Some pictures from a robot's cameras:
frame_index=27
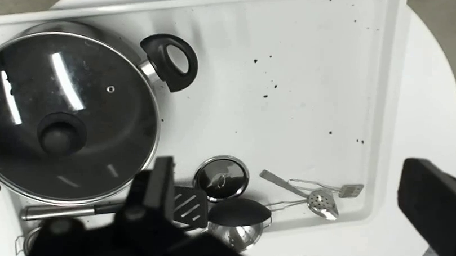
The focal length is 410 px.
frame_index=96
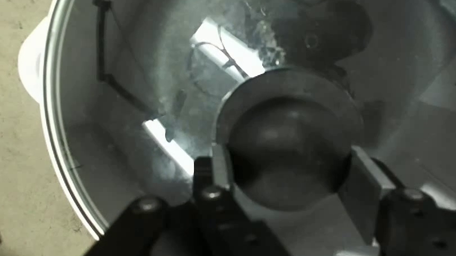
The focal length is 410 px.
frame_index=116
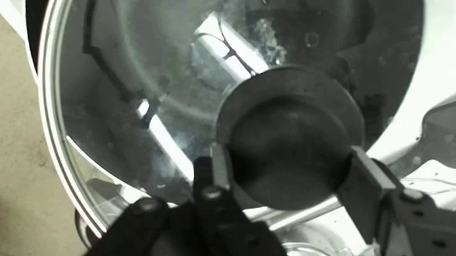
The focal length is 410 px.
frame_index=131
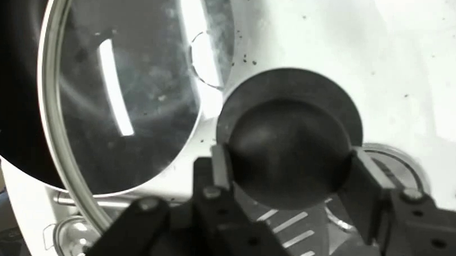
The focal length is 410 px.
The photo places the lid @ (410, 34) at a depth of 33.8cm.
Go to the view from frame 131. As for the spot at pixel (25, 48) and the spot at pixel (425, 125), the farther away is the spot at pixel (25, 48).
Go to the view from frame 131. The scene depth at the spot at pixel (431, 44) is 33.6cm.
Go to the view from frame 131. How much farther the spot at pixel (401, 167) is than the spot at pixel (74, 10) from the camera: 15.8cm.
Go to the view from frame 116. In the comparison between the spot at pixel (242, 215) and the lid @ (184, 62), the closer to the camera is the spot at pixel (242, 215).
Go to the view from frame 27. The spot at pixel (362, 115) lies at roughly 73.8cm from the camera.
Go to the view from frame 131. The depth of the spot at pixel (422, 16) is 32.9cm.
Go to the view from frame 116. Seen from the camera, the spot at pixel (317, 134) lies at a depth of 15.3cm.
